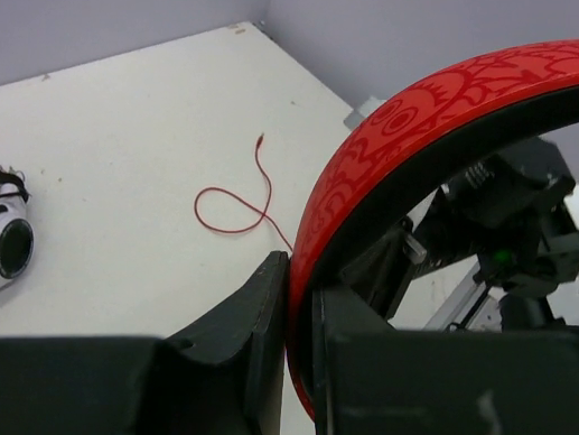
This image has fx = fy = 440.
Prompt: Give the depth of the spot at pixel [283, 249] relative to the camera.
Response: Estimated at 63.9 centimeters.

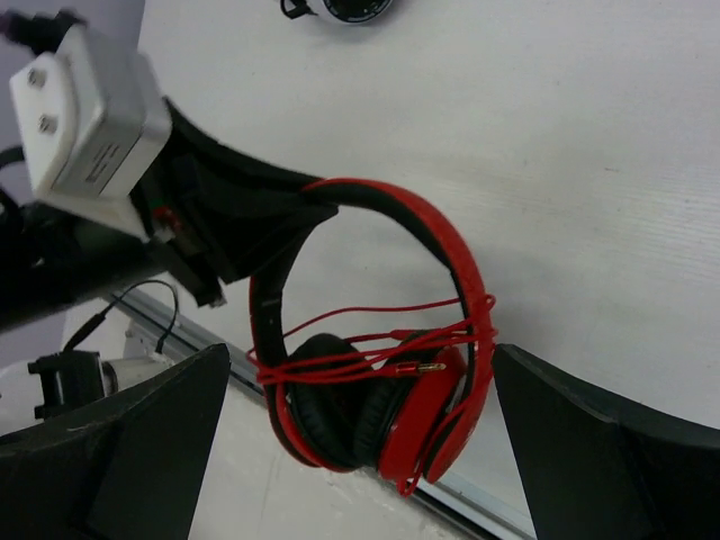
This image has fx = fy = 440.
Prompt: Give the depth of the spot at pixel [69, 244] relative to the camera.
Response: Estimated at 20.5 centimeters.

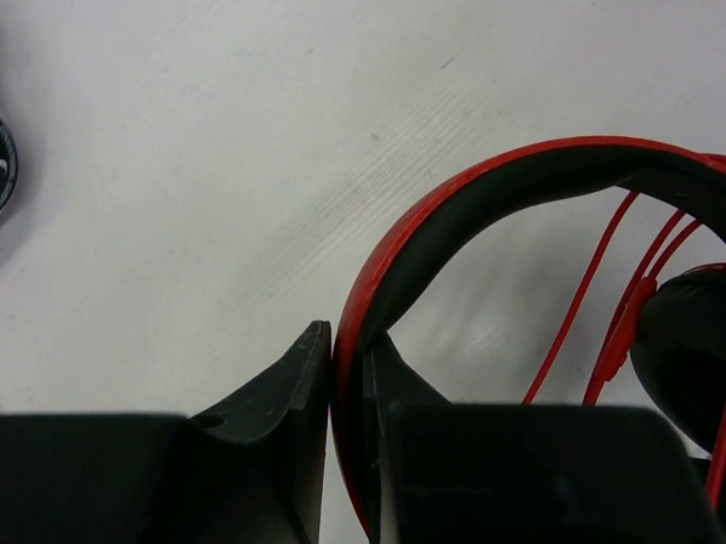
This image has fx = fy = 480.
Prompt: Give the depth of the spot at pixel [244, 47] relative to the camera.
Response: Estimated at 27.9 centimeters.

